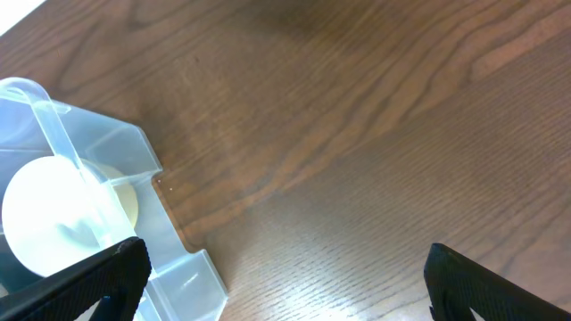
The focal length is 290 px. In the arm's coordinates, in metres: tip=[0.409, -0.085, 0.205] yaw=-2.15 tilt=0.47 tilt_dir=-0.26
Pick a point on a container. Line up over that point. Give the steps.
Container: at (48, 128)
Going straight down, the gripper lands at: (315, 194)
Offset right in the image ≈ -0.187 m
Offset up in the image ≈ 0.058 m
Image right, in the arm's axes = (cos(yaw), sin(yaw)) = (cos(-2.15), sin(-2.15)) = (-0.547, -0.837)
Image up, in the arm's axes = (-sin(yaw), cos(yaw)) = (0.837, -0.547)
Move = offset right × image right + offset up × image up = -0.187 × (-0.547, -0.837) + 0.058 × (0.837, -0.547) = (0.151, 0.125) m
New position = tip + move = (0.409, -0.085) + (0.151, 0.125) = (0.560, 0.040) m
Length of the move = √(0.151² + 0.125²) = 0.196 m
Lined up already (within 0.02 m)? 0.196 ≥ 0.02, so no
